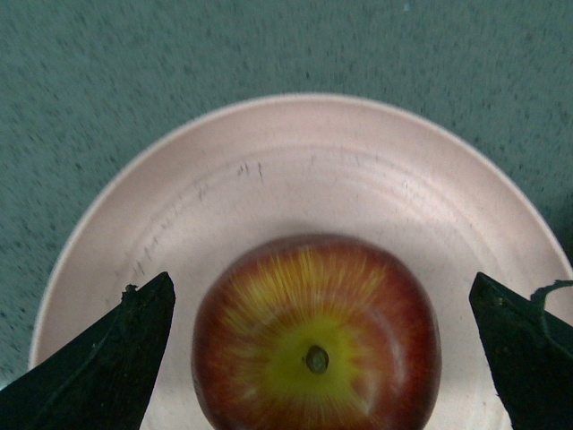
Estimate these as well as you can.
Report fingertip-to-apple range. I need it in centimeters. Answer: roughly 1.5 cm
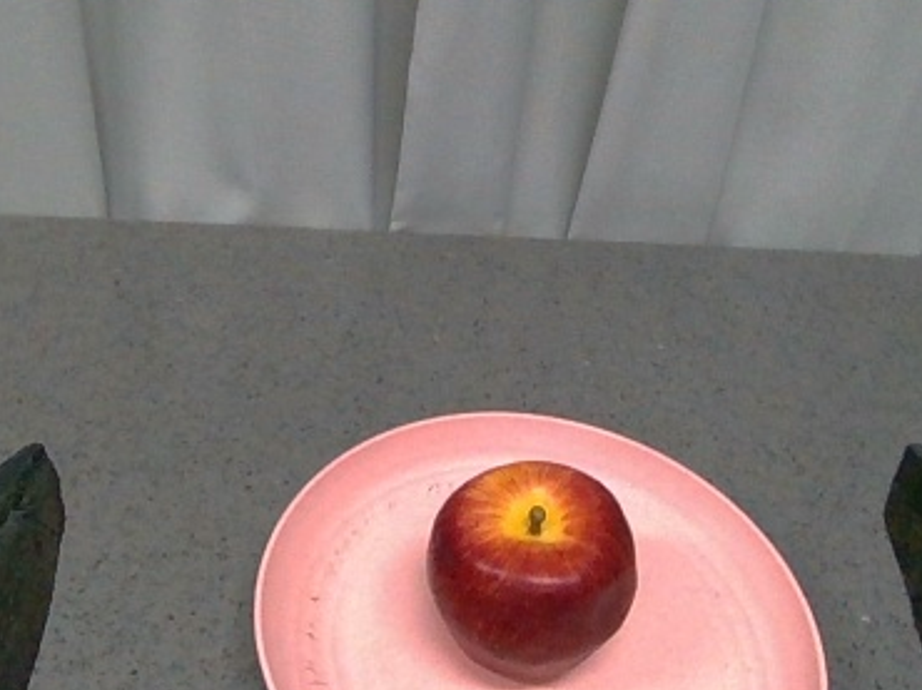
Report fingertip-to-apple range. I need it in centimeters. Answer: roughly 27.5 cm
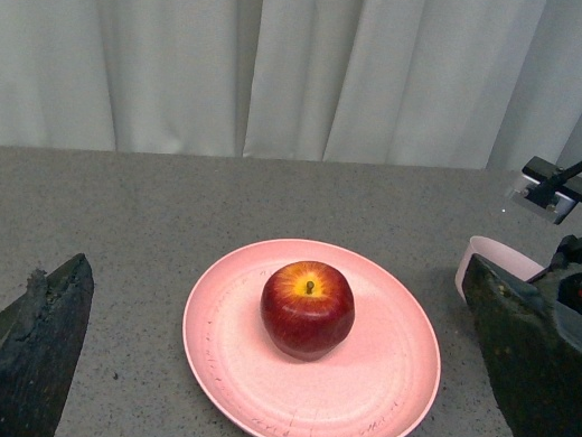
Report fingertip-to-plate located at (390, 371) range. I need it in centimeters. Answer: roughly 34.4 cm
